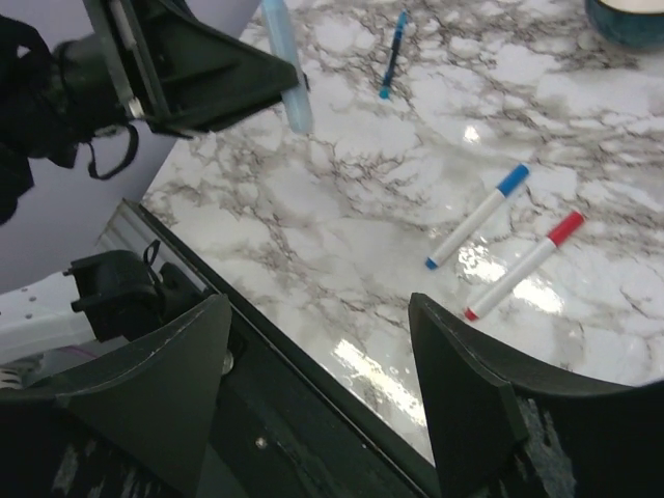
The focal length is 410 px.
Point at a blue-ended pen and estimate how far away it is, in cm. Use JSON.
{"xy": [513, 181], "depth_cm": 36.0}
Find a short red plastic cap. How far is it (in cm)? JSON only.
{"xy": [575, 218], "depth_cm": 32.6}
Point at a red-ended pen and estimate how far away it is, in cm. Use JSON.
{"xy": [535, 256], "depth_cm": 33.3}
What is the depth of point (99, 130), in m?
0.27
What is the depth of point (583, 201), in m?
0.33
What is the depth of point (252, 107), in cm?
25.2
